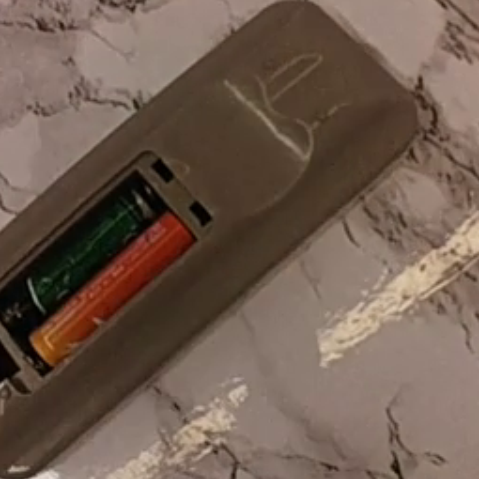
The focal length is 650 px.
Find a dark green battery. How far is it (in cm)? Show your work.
Pixel: (83, 250)
Edge pixels: (4, 321), (151, 189)
Apparent span = sqrt((151 - 4)^2 + (321 - 189)^2) = 198 px
Real span: about 4.4 cm
Depth = focal length * real span / apparent span = 650 * 4.4 / 198 = 14.4 cm
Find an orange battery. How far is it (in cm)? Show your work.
Pixel: (151, 254)
Edge pixels: (38, 354), (182, 225)
Apparent span = sqrt((182 - 38)^2 + (354 - 225)^2) = 193 px
Real span: about 4.2 cm
Depth = focal length * real span / apparent span = 650 * 4.2 / 193 = 14.1 cm
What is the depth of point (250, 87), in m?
0.142
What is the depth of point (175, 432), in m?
0.148
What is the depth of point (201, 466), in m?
0.147
